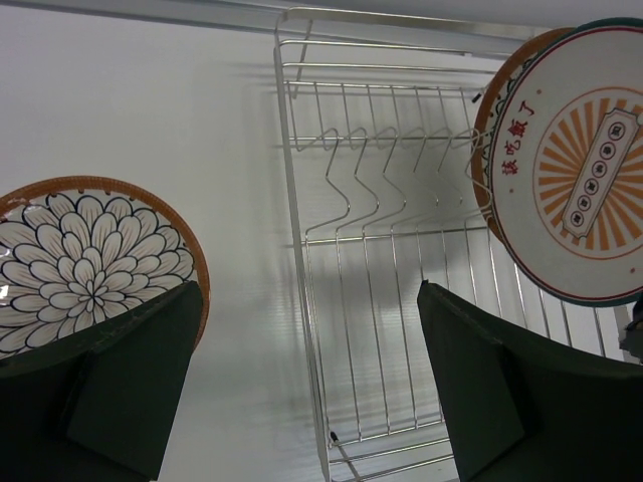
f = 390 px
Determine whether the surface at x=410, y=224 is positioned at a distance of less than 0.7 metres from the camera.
yes
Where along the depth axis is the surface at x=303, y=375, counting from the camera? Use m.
0.385 metres
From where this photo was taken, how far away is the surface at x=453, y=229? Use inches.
17.9 inches
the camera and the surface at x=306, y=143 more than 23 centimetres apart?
yes
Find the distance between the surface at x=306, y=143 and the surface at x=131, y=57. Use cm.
19.6 centimetres
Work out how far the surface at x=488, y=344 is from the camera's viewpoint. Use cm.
8.5 centimetres
